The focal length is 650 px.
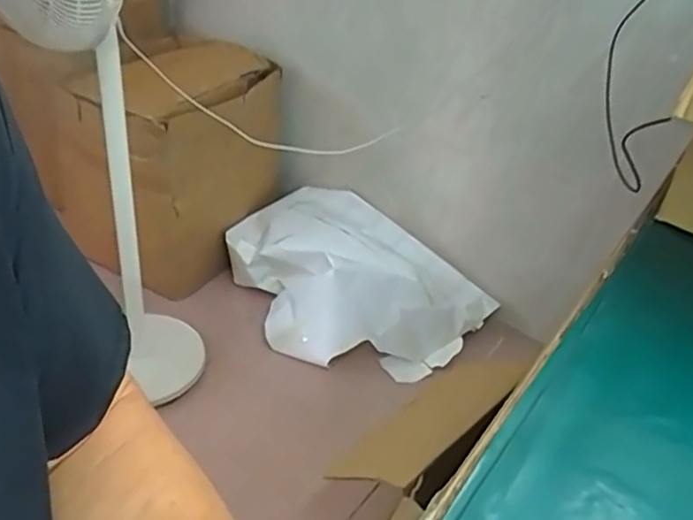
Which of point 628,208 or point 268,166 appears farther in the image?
point 268,166

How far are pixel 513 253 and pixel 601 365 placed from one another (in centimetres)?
119.4

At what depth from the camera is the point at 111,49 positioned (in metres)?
1.099

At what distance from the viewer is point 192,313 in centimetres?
174.6

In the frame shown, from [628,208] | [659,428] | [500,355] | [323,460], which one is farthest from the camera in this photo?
[500,355]

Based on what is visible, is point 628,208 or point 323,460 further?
point 323,460

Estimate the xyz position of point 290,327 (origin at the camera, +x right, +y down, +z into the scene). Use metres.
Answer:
(-0.139, 0.167, 1.606)

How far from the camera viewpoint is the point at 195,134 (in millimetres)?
1441

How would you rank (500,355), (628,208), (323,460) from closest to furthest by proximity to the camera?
1. (628,208)
2. (323,460)
3. (500,355)

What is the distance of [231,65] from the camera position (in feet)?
5.339

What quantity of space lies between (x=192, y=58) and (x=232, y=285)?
603 mm

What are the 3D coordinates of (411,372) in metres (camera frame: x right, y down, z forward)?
(0.157, 0.274, 1.600)

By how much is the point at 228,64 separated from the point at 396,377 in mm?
883

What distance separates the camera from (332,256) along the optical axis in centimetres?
157.0

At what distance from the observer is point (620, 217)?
4.371ft

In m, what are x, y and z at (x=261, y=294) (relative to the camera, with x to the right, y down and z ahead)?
(-0.228, 0.091, 1.737)

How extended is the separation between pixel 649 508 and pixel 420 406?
1.124 m

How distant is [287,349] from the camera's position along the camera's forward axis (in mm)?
1609

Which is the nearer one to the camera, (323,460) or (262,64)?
(323,460)

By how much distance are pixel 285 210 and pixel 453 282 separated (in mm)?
488

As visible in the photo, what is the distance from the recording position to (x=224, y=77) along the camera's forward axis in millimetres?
1569

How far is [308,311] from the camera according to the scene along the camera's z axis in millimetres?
1595

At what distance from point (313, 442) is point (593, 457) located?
1115mm
